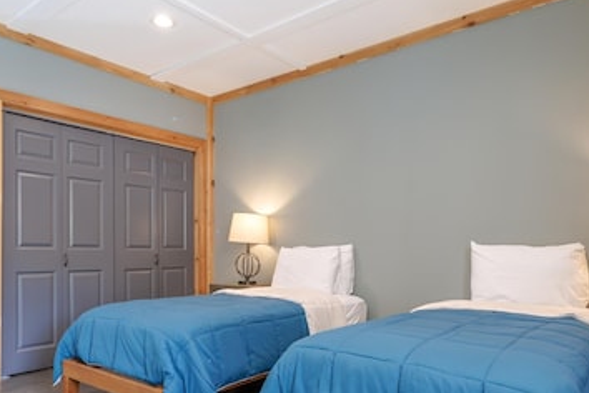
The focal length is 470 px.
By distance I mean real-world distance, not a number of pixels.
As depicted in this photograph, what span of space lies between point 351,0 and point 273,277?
2.27 metres

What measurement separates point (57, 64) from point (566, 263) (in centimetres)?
398

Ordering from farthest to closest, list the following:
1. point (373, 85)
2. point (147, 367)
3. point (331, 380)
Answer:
point (373, 85) → point (147, 367) → point (331, 380)

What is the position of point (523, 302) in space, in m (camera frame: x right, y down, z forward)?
(1.34, 0.63, 2.68)

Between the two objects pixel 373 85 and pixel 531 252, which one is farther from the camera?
pixel 373 85

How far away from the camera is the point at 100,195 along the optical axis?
163 inches

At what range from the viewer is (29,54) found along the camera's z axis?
12.3ft

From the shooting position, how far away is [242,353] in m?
2.41

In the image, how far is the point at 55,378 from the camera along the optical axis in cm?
267

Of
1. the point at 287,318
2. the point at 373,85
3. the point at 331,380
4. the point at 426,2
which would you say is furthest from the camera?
the point at 373,85

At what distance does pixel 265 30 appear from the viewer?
3709 mm

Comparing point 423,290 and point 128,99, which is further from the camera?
point 128,99

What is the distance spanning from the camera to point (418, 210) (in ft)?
11.6

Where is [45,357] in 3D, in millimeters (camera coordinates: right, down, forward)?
(-2018, 1310, 3628)

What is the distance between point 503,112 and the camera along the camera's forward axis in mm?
3259

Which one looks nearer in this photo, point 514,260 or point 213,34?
point 514,260

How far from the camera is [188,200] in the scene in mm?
4928

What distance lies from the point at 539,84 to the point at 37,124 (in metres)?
3.70

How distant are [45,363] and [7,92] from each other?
6.94 ft

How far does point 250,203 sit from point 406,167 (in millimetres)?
1691

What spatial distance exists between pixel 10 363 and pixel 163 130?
2.44 meters

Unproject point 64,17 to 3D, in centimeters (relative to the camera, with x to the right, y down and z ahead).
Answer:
(-164, -124, 349)

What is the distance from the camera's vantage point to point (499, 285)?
2.81 metres
